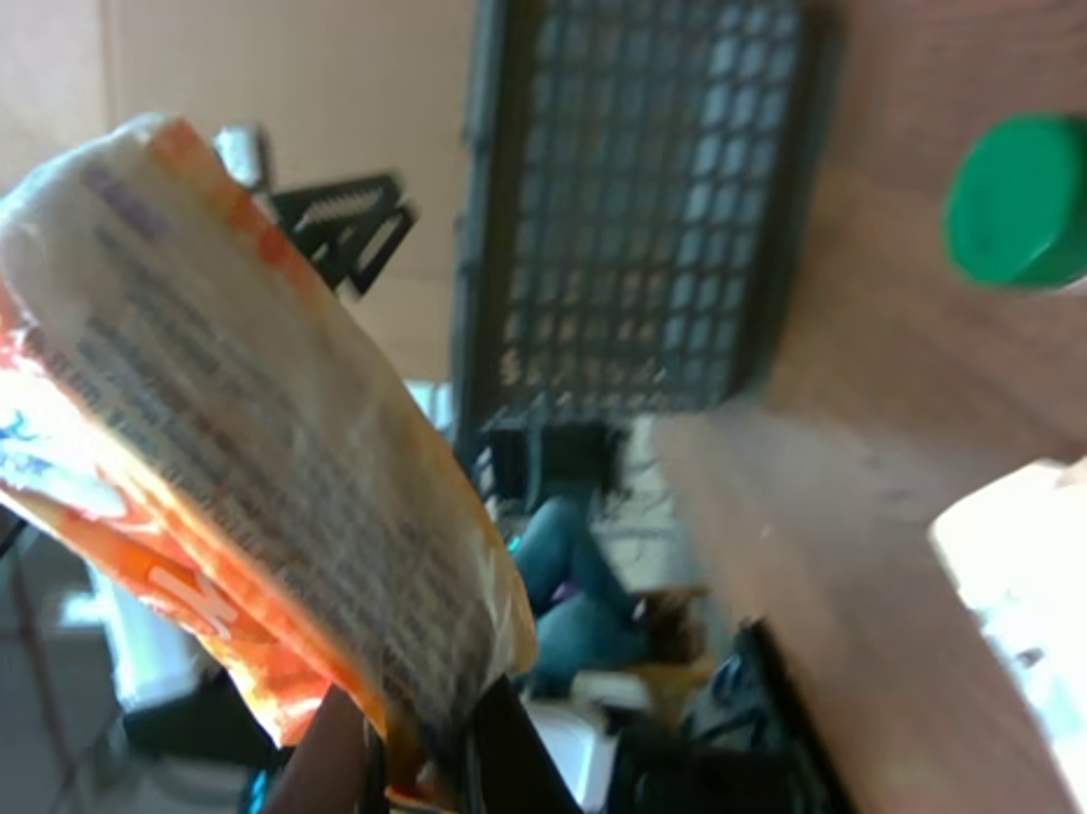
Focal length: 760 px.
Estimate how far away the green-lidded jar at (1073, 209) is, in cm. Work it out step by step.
True size ≈ 6.1 cm
Edge pixels: (1069, 289), (1078, 117)
Apparent size = sqrt((1078 - 1069)^2 + (289 - 117)^2) = 172 px
Depth = focal length * true size / apparent size = 760 * 6.1 / 172 = 27.0 cm
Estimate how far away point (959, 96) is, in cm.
44.4
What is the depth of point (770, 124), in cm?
58.9
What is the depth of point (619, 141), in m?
0.578
